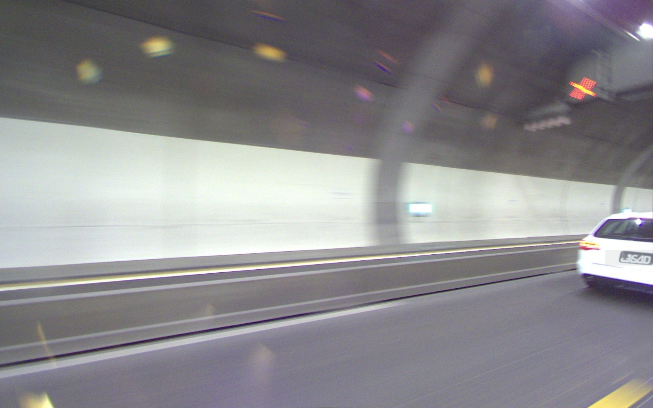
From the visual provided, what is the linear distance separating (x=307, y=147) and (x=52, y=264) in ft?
22.2

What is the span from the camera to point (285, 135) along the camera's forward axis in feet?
32.2

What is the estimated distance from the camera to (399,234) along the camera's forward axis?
12479 millimetres

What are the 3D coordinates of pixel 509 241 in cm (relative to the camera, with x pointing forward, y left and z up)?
(1412, -761, -141)

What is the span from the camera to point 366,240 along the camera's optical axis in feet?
38.1

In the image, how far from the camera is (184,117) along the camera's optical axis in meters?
8.34

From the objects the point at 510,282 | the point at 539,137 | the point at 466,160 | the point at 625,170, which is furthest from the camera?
the point at 625,170

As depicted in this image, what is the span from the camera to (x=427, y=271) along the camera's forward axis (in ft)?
18.9

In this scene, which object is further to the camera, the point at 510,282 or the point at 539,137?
the point at 539,137

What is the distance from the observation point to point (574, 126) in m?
15.9

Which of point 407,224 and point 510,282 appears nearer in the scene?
point 510,282

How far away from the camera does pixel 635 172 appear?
22.5 m

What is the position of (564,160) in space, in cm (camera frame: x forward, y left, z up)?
(1772, -1244, 231)

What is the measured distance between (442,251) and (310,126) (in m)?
5.75

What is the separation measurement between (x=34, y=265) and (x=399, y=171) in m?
10.6

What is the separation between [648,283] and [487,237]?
11.2 metres

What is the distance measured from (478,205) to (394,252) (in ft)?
22.4

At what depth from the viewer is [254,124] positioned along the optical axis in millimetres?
9202

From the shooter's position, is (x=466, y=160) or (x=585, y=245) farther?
(x=466, y=160)

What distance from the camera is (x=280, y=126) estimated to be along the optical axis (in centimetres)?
962

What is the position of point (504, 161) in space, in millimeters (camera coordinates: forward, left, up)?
(15256, -7989, 1977)

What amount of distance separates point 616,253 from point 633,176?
81.0ft

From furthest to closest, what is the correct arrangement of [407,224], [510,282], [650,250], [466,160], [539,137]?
[539,137] → [466,160] → [407,224] → [510,282] → [650,250]
